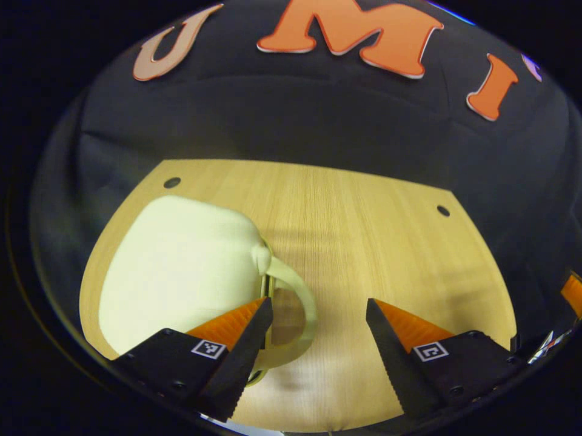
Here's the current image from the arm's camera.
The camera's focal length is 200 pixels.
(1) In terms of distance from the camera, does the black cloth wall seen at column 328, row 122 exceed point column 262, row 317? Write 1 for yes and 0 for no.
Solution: 1
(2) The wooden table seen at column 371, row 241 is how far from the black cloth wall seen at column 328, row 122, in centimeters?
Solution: 34.9 centimeters
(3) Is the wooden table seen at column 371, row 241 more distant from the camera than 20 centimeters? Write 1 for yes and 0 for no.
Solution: 1
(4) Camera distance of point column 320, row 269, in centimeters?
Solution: 36.4 centimeters
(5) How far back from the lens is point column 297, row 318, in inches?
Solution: 11.2 inches
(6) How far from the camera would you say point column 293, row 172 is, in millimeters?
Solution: 596 millimeters
